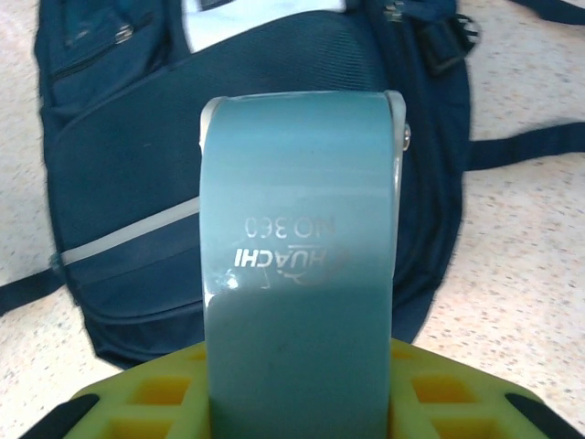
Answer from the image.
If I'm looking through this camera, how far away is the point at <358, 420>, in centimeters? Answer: About 6.3 centimeters
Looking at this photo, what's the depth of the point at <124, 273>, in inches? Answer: About 9.2 inches
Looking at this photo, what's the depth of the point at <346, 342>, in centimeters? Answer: About 6.3 centimeters
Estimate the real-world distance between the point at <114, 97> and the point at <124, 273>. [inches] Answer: About 5.1 inches
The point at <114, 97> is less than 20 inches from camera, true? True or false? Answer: True
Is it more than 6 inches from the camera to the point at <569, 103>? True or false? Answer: True
